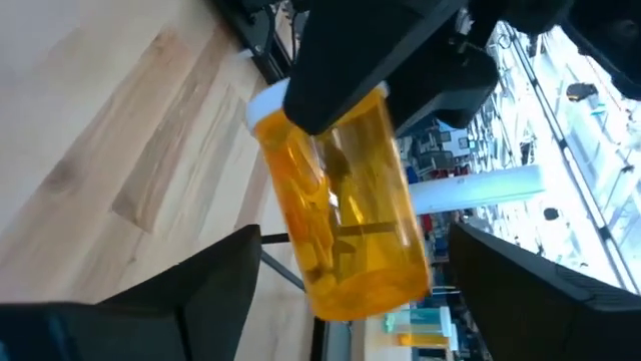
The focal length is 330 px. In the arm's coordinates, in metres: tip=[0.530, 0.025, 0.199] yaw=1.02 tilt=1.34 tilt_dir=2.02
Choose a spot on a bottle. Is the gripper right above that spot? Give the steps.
Bottle: pixel (337, 171)
Where the gripper would land: (9, 298)
Error right in the picture ≈ -0.028 m (as if seen from straight overhead; perspective puts the point's pixel right of the landing spot)
Error up in the picture ≈ 0.007 m
Picture right, in the arm's axes = (cos(yaw), sin(yaw)) = (cos(1.02), sin(1.02)) = (0.523, 0.852)
Picture up, in the arm's axes = (-sin(yaw), cos(yaw)) = (-0.852, 0.523)
Move = error right × picture right + error up × picture up = -0.028 × (0.523, 0.852) + 0.007 × (-0.852, 0.523) = (-0.021, -0.020) m
Goal = tip + move = (0.530, 0.025) + (-0.021, -0.020) = (0.509, 0.005) m
Distance to move = √((-0.021)² + (-0.020)²) = 0.029 m
Lined up (within 0.02 m)? 0.029 ≥ 0.02, so no
